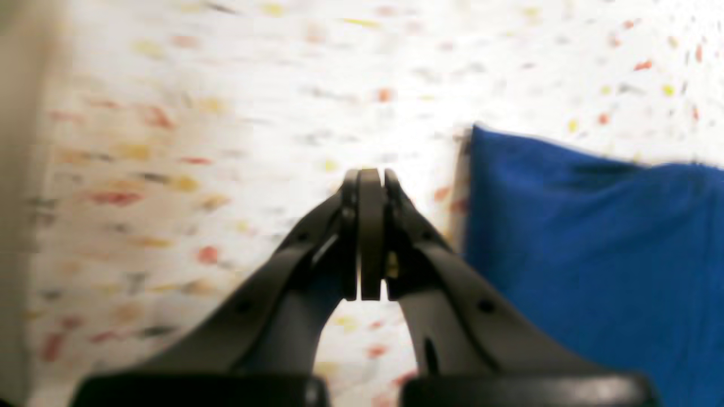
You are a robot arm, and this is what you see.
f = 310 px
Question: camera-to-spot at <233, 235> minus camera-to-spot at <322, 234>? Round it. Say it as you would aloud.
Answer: twelve centimetres

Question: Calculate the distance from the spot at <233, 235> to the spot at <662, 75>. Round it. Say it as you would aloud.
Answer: thirty-six centimetres

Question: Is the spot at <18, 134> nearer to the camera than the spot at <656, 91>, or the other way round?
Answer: the spot at <18, 134>

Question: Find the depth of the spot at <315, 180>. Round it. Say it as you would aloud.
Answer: twenty-two centimetres

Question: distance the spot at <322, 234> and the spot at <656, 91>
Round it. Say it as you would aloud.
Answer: thirty-one centimetres

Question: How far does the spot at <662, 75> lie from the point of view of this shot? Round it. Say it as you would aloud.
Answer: twenty-five centimetres

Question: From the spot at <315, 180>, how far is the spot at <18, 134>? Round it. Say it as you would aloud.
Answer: nineteen centimetres

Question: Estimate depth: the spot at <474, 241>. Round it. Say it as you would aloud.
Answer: twenty-three centimetres

